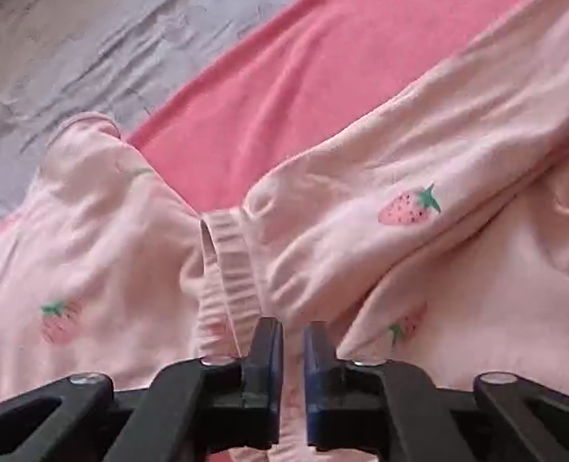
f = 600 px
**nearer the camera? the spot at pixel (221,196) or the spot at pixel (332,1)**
the spot at pixel (221,196)

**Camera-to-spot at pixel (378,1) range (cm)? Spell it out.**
forty-five centimetres

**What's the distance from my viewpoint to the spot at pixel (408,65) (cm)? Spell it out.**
forty centimetres

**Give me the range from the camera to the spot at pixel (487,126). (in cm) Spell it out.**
twenty-eight centimetres

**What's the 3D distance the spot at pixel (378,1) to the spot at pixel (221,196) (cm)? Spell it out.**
twenty centimetres

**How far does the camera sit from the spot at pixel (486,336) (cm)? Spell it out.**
twenty-six centimetres

